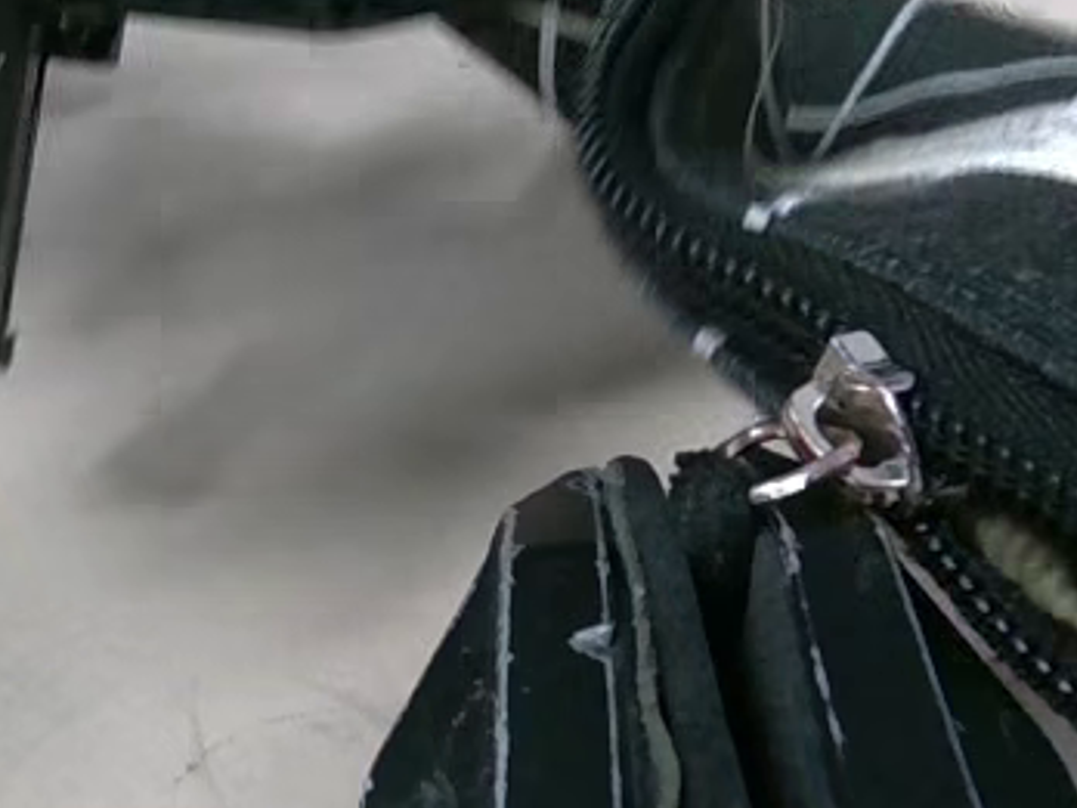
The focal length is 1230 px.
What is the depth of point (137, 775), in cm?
15.4
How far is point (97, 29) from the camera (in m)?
0.148
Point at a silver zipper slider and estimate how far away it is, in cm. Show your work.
Pixel: (843, 425)
Edges: (794, 498), (912, 383)
Span in the image = √((912 − 794)² + (498 − 383)²) = 165 px
Real span ≈ 1.1 cm
Depth = focal length × real span / span in the image = 1230 × 1.1 / 165 = 8.2 cm
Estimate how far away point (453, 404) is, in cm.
18.9
